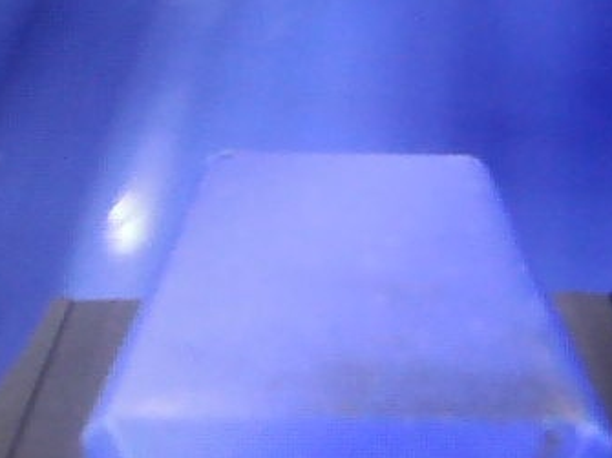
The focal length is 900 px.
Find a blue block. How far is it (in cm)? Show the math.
Location: (348, 393)
Edges: (117, 367), (578, 367)
Span in the image = 578 − 117 = 461 px
Real span ≈ 3.8 cm
Depth = focal length × real span ÷ span in the image = 900 × 3.8 ÷ 461 = 7.4 cm
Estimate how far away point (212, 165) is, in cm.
11.5
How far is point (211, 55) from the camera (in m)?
0.436
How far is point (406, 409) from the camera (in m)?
0.070
